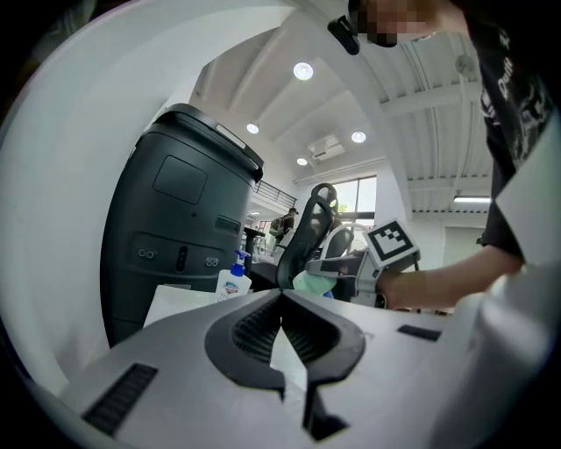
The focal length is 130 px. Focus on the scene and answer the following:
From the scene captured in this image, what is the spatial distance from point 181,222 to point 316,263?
0.422 meters

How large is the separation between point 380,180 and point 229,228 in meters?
6.098

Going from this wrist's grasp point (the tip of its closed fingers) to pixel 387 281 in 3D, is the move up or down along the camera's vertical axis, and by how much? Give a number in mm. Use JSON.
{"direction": "down", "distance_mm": 32}

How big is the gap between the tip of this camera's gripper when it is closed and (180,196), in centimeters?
44.3

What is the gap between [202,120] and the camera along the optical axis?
328 mm

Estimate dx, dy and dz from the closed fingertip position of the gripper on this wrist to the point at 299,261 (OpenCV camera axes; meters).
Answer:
(0.118, 0.196, 0.758)

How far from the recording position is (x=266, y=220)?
7.150 meters

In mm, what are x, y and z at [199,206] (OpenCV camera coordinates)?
(-284, -64, 418)

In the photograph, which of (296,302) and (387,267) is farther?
(387,267)

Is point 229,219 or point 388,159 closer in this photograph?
point 229,219

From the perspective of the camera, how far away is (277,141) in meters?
5.600

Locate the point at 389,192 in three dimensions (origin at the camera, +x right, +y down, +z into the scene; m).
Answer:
(4.167, -1.240, 4.151)

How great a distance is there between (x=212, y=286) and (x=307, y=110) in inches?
216.63

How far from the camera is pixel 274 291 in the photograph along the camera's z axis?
10.1cm

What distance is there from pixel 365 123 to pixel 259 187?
546.3 cm

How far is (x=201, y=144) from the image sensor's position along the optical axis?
392mm

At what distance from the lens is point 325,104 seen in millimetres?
3334

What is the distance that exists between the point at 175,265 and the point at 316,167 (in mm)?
7306

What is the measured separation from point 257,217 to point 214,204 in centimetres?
661.7

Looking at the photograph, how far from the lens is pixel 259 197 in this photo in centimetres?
688.5

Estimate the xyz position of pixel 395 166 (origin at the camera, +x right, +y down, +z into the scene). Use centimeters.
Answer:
(207.3, -105.9, 182.2)

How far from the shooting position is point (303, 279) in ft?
0.839

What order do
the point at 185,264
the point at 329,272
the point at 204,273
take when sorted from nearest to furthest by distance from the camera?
1. the point at 329,272
2. the point at 185,264
3. the point at 204,273

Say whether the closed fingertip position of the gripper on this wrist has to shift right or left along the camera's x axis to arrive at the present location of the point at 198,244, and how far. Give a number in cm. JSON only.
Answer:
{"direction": "left", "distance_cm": 30.2}

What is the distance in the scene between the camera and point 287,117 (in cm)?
419.9

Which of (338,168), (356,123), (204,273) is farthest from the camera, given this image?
(338,168)

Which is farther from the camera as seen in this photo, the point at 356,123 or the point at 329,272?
the point at 356,123
